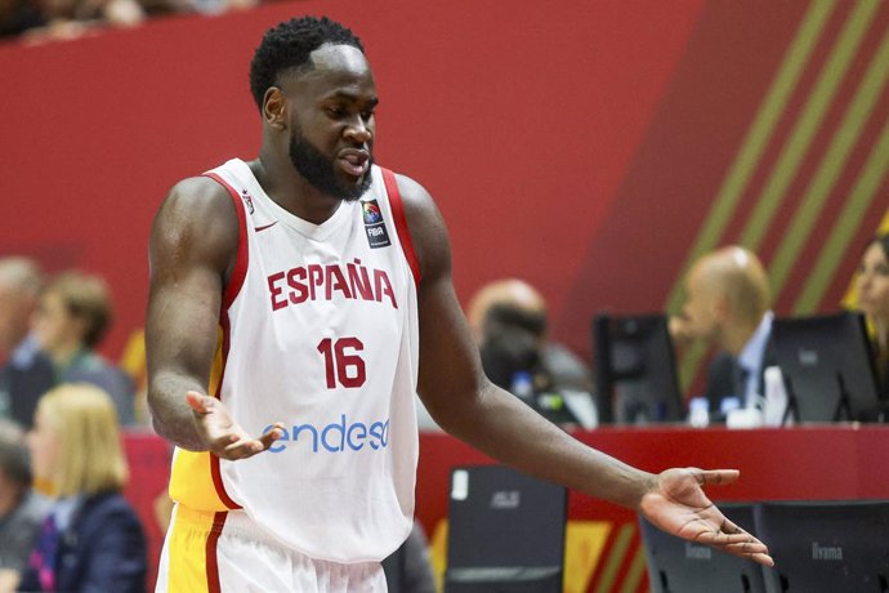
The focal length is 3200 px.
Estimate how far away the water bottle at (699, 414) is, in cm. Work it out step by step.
Opposite edges: (698, 397), (698, 427)
Actual size: about 12.9 cm
Apparent size = 427 - 397 = 30 px
Depth = focal length * actual size / apparent size = 3200 * 12.9 / 30 = 1376.0 cm
